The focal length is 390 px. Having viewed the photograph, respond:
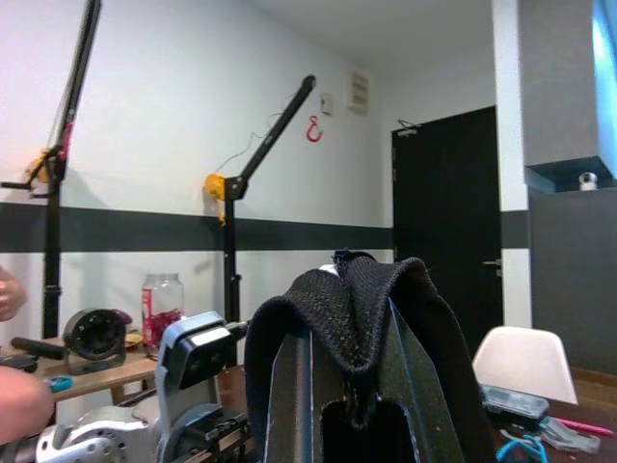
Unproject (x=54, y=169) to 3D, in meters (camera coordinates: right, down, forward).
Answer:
(-1.008, -0.239, 1.535)

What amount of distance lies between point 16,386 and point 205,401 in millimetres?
657

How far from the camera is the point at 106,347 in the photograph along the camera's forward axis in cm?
104.0

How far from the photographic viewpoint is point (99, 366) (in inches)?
40.20

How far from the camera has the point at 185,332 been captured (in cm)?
26.7

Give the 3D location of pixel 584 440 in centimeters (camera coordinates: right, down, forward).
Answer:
(47.0, 35.8, 66.3)

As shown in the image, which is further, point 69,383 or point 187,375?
point 69,383

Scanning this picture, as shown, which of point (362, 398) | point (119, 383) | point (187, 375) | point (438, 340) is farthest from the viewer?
point (119, 383)

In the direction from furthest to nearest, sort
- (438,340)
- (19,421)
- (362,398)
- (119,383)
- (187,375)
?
(119,383) → (19,421) → (187,375) → (438,340) → (362,398)

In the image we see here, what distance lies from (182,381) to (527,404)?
28.50 inches

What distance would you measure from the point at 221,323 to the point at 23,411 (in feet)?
2.149

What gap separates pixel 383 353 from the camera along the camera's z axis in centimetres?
7.1

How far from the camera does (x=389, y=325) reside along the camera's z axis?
0.250 feet

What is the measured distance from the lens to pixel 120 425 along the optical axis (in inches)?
11.81

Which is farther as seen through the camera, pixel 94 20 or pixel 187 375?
pixel 94 20

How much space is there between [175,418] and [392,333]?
257 mm

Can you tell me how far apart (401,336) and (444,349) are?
0.037 meters

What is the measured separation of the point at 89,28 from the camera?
4.303ft

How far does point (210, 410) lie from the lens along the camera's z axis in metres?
0.293

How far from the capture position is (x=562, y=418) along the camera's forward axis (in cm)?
76.1

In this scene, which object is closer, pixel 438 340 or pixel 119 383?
pixel 438 340

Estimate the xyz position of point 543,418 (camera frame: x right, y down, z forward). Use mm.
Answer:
(429, 344, 709)
